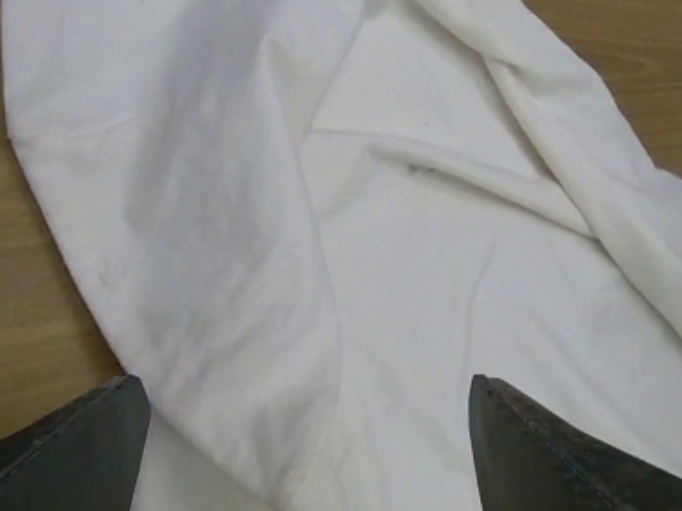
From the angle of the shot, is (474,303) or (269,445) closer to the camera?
(269,445)

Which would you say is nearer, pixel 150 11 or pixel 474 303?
pixel 150 11

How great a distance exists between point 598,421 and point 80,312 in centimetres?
27.2

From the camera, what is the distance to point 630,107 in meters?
0.439

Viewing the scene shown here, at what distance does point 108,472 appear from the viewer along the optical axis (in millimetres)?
125

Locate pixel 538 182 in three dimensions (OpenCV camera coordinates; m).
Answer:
(0.104, -0.038, 0.375)

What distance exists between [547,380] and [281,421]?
175 mm

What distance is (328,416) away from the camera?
0.251 m

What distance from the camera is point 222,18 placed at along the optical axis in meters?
0.270

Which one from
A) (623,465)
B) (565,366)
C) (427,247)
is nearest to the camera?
(623,465)

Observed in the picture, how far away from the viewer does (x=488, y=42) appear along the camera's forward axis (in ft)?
1.153

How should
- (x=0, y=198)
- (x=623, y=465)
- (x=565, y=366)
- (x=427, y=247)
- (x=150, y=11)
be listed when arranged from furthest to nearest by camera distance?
1. (x=565, y=366)
2. (x=427, y=247)
3. (x=150, y=11)
4. (x=0, y=198)
5. (x=623, y=465)

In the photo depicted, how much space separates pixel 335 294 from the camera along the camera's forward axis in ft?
0.968

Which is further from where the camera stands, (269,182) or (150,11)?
(150,11)

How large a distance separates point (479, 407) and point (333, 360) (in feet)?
0.410

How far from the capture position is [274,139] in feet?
0.825

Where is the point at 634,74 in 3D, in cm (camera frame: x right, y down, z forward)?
(18.2, -11.2, 44.7)

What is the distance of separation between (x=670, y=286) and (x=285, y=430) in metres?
0.274

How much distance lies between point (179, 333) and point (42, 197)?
65 millimetres

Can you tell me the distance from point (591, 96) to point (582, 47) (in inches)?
1.45

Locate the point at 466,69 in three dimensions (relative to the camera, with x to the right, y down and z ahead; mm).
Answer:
(63, -93, 361)

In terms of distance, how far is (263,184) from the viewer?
0.820ft

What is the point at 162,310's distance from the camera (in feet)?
0.797
